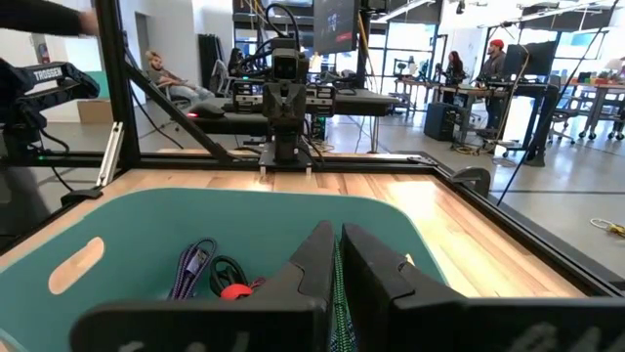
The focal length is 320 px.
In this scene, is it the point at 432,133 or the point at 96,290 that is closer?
the point at 96,290

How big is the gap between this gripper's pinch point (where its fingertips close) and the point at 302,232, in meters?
0.21

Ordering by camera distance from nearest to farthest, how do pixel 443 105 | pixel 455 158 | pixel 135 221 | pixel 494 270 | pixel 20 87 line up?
1. pixel 135 221
2. pixel 494 270
3. pixel 20 87
4. pixel 455 158
5. pixel 443 105

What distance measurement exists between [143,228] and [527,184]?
4.08 metres

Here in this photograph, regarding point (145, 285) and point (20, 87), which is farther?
point (20, 87)

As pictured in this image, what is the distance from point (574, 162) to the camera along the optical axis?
4332 millimetres

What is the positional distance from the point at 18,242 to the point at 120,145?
31.5cm

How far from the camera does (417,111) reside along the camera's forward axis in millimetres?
5793

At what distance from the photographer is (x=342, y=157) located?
2.705 feet

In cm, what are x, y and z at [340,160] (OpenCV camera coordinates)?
(7.8, -4.4, 81.6)

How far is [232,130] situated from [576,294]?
0.95 metres

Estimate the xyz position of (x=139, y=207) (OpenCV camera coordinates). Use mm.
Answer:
(-161, 28, 298)

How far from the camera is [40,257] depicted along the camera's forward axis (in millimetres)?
218

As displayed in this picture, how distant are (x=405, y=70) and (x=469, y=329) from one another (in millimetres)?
5685

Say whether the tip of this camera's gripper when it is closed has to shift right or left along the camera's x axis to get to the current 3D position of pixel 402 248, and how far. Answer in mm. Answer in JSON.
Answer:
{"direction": "right", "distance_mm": 68}

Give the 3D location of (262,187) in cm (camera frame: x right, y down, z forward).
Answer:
(-9.9, 1.9, 66.0)

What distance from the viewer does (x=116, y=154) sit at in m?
0.67

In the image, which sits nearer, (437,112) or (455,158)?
(455,158)

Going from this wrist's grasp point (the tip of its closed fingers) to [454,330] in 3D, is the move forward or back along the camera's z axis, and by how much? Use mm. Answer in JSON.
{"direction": "back", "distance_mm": 71}

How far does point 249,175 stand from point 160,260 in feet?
1.36

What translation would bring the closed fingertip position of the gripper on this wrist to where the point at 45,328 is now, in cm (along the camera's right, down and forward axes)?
(-19.5, 8.6, 11.0)

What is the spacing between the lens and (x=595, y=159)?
14.876 feet

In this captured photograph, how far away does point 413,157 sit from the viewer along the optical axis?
85.1 centimetres

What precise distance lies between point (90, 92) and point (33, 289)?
0.74m

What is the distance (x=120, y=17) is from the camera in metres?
0.64

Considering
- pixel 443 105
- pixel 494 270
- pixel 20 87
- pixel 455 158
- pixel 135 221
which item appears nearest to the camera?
pixel 135 221

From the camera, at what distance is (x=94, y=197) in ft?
1.85
